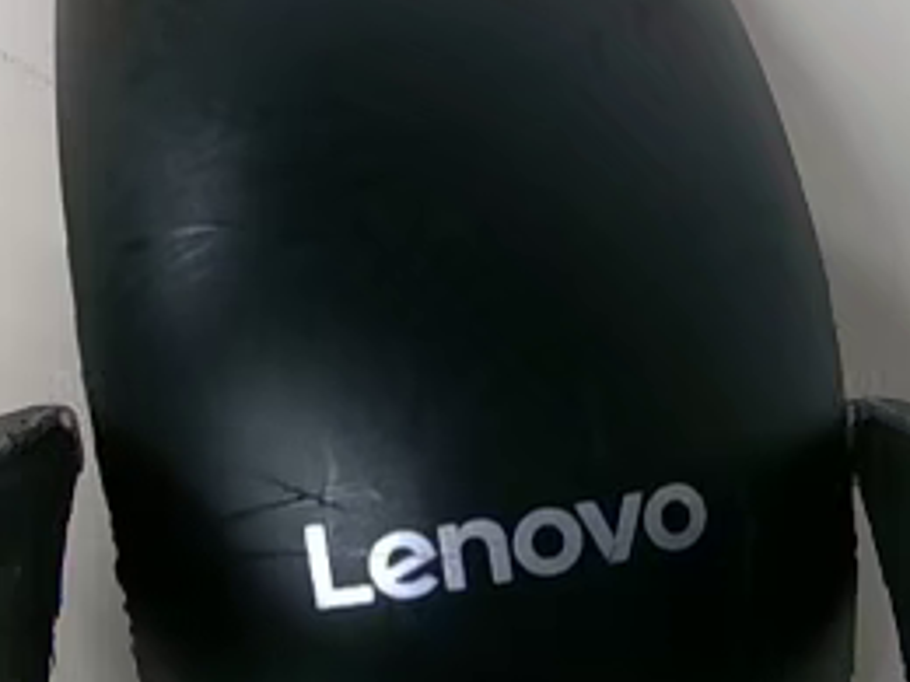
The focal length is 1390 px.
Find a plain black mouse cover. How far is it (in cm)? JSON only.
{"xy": [449, 285], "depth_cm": 9.3}
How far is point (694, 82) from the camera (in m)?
0.107
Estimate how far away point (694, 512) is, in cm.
8.7
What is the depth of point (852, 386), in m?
0.114
